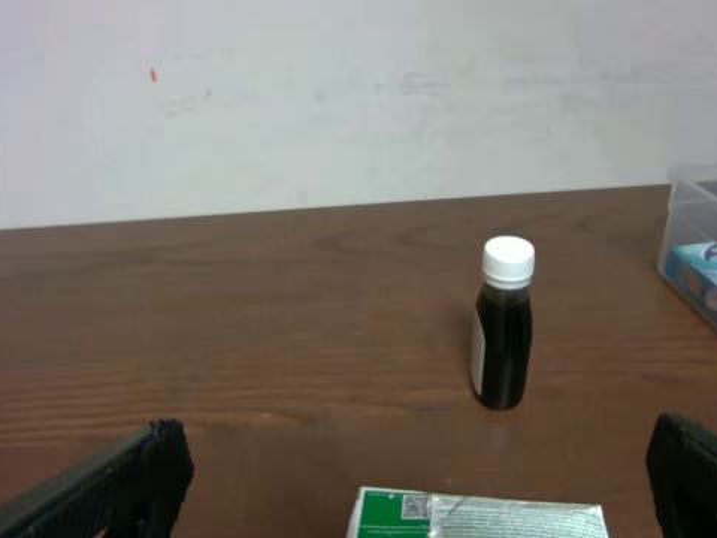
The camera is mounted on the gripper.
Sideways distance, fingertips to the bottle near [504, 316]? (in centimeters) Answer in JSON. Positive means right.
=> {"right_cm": 5.8}
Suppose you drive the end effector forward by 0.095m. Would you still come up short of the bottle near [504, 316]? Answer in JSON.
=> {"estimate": true}
